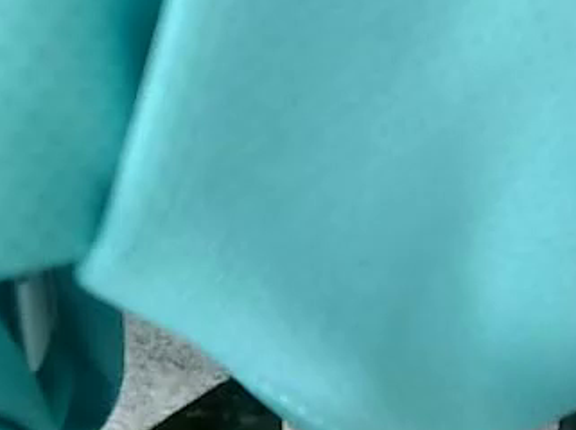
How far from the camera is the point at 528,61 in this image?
80mm

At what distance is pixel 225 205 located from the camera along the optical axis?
78 mm

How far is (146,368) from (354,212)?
0.09 meters

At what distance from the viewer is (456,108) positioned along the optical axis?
0.08 meters

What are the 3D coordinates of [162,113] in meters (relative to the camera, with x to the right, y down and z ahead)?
(-0.011, -0.009, 0.071)

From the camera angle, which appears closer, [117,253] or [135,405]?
[117,253]

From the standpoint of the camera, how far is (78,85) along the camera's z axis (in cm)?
6.8

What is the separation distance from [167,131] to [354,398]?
39 millimetres

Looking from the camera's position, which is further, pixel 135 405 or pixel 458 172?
pixel 135 405

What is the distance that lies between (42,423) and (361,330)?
0.05m

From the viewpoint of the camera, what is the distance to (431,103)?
82 millimetres

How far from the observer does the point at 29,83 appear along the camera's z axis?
0.216 feet

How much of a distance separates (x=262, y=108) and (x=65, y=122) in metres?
0.02

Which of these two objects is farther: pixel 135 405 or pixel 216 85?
pixel 135 405

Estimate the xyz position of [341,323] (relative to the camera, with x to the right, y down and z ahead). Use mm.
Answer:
(6, 12, 88)

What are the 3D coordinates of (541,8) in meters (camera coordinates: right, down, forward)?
(0.023, -0.019, 0.076)

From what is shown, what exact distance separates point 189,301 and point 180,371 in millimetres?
82

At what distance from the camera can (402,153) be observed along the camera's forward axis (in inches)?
3.31

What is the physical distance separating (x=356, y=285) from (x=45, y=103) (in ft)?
0.12

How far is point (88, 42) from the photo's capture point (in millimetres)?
68

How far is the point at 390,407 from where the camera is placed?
0.10 m
